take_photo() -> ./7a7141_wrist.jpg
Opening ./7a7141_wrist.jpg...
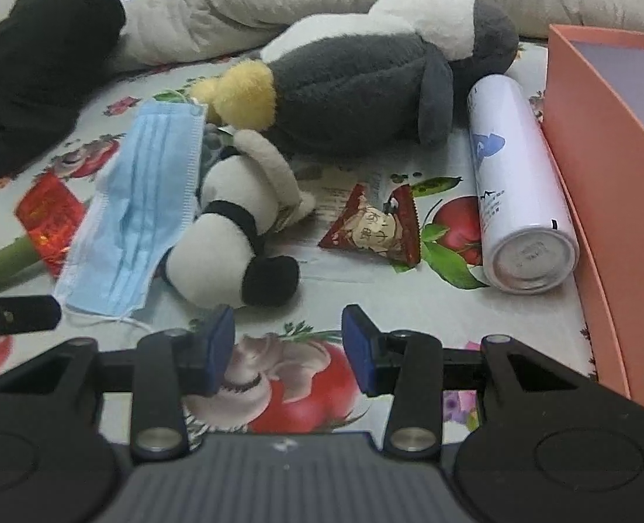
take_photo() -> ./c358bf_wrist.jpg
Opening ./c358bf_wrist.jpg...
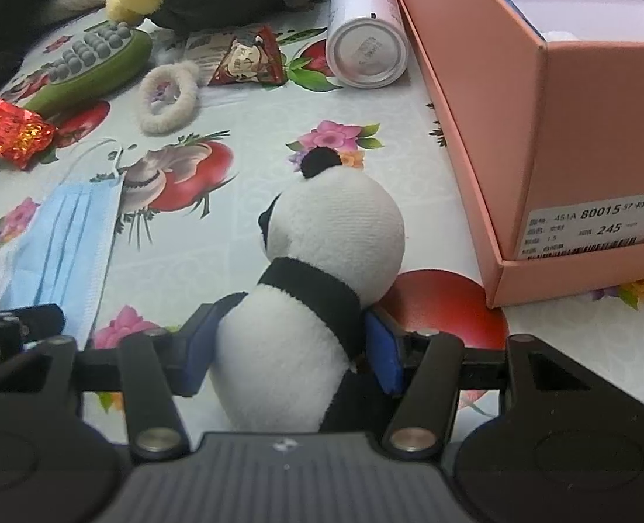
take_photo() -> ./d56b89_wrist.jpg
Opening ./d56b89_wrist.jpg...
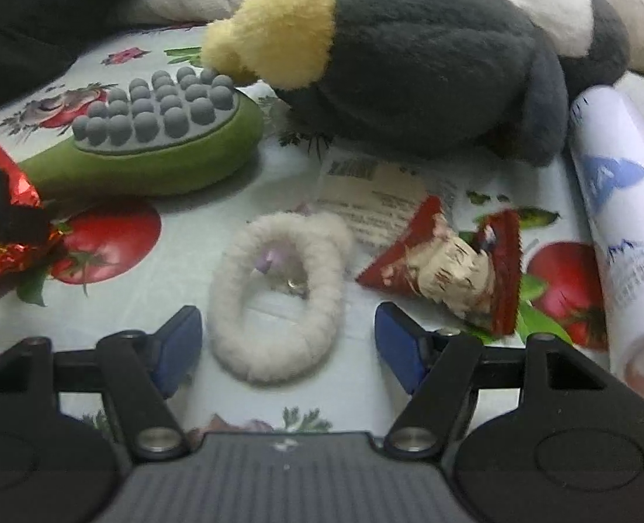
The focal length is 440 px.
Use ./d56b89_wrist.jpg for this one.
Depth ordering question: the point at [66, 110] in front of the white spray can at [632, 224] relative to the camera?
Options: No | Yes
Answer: No
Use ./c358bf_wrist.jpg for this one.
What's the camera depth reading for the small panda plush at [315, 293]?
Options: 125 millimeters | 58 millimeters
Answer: 125 millimeters
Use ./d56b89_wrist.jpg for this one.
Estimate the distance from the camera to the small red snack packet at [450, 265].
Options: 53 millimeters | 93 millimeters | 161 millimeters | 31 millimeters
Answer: 161 millimeters
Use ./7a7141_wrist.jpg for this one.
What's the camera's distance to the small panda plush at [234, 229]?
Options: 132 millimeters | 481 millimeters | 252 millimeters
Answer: 252 millimeters
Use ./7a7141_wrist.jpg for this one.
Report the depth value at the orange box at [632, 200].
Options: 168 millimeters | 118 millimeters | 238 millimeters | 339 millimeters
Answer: 168 millimeters
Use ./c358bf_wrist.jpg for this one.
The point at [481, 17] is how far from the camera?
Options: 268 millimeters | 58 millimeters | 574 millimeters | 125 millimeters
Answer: 125 millimeters
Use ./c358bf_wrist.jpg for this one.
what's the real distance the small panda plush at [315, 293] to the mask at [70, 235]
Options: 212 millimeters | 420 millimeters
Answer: 212 millimeters
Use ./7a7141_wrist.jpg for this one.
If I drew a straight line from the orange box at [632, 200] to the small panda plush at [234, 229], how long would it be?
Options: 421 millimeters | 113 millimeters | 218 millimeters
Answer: 218 millimeters
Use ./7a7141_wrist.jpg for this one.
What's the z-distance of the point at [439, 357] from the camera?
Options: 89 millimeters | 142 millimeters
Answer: 89 millimeters
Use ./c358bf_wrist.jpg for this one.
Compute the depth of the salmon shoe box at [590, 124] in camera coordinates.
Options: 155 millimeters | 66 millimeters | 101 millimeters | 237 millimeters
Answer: 101 millimeters
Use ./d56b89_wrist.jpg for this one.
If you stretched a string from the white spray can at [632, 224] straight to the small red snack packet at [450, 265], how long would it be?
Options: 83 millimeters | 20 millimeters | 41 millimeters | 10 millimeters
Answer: 83 millimeters
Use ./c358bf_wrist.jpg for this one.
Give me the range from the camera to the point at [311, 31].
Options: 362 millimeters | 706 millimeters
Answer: 362 millimeters
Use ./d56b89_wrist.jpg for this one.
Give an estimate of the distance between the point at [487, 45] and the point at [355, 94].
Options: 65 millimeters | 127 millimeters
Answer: 65 millimeters
